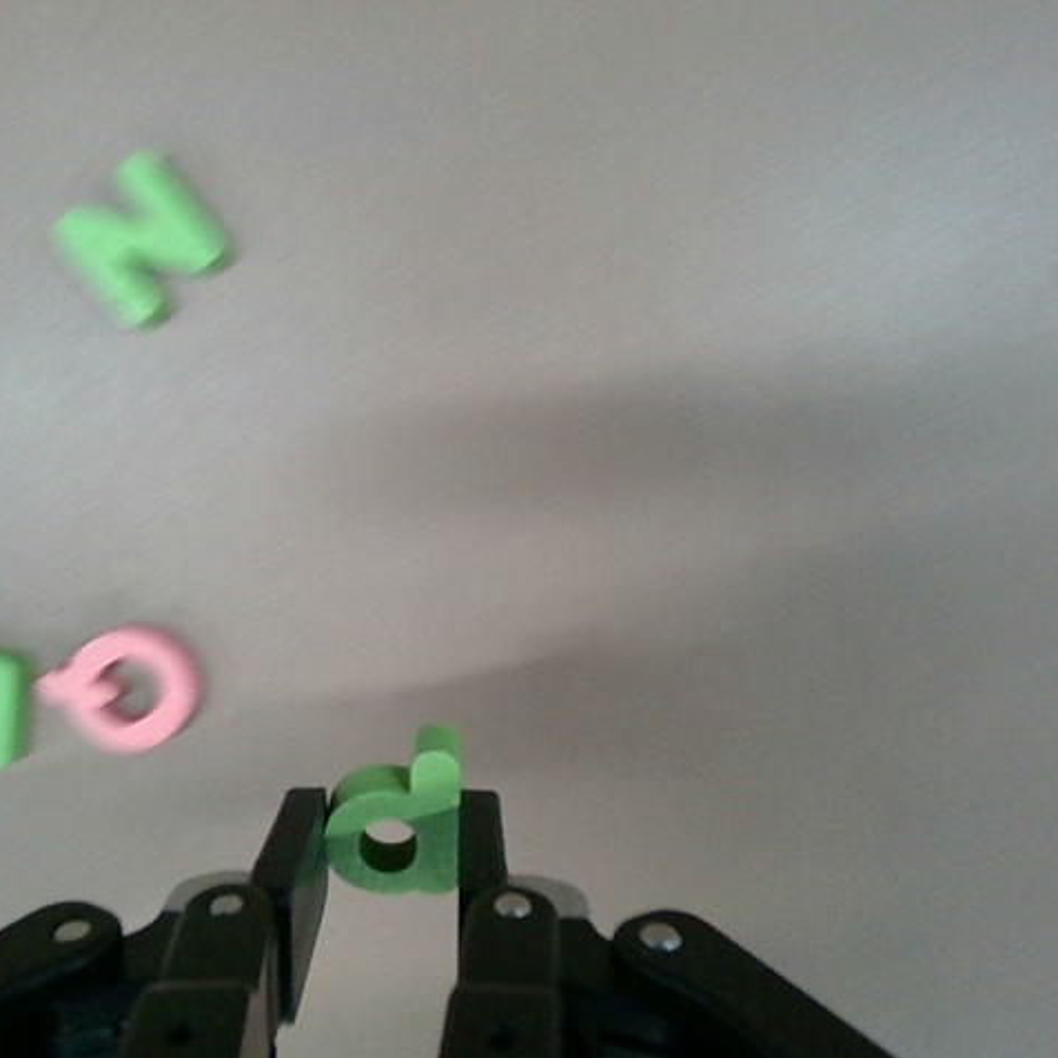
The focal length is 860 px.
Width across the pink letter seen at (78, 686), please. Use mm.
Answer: 35 mm
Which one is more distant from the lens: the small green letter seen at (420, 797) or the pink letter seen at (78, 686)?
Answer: the pink letter
